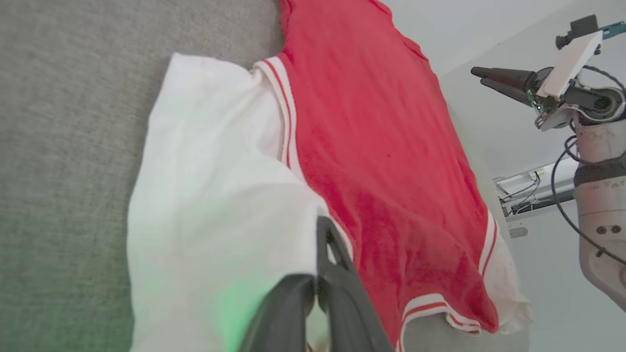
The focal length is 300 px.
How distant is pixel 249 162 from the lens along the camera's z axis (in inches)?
4.89

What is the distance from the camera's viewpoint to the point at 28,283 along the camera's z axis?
0.296 ft

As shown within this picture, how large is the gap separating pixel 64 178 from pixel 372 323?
10.9cm

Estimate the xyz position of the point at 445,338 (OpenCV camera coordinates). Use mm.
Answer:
(121, 149, 270)

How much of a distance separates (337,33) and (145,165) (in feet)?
0.58

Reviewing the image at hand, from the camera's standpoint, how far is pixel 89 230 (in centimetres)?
10.3

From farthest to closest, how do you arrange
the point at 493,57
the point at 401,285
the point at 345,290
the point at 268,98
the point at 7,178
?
the point at 493,57
the point at 401,285
the point at 268,98
the point at 7,178
the point at 345,290

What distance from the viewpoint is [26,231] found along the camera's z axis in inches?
3.63

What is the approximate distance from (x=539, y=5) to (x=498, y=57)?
0.15m

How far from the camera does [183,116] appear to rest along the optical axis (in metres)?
0.12

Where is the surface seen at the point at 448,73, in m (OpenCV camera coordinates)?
(0.352, -0.267, 0.784)

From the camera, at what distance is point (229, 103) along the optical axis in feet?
0.45

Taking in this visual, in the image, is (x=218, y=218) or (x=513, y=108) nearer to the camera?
(x=218, y=218)

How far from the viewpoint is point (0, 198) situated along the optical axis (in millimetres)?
89

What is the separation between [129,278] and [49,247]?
27mm

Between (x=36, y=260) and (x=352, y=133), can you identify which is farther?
(x=352, y=133)

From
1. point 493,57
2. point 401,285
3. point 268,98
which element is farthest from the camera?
point 493,57

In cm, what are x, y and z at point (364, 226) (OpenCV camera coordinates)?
(3.0, 2.9, 17.4)

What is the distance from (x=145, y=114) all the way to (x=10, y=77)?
4.3 centimetres

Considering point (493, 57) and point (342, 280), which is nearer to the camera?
point (342, 280)

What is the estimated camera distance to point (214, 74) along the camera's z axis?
0.14 metres

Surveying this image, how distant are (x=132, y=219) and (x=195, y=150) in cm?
3.4

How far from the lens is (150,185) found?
0.11m
